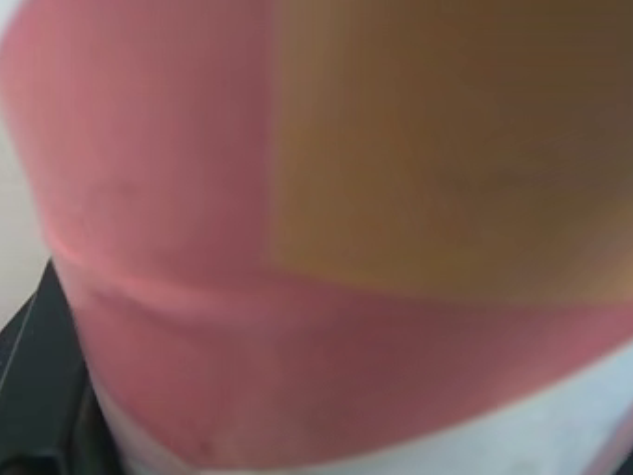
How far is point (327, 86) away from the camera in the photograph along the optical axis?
4.7 cm

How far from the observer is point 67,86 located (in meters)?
0.056

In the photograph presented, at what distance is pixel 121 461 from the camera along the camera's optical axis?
0.216ft

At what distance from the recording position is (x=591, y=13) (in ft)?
0.146

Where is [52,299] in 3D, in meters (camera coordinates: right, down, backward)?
(-0.024, 0.006, -0.064)

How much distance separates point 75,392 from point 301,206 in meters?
0.025

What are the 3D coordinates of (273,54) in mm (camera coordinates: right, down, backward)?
(-3, -12, -47)

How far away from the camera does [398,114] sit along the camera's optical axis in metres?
0.047

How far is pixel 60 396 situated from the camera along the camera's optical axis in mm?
58

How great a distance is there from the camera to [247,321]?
5.5 cm

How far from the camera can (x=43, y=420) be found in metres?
0.056

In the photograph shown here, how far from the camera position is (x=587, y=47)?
46mm

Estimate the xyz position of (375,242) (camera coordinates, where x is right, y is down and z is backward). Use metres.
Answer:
(0.004, 0.000, -0.051)
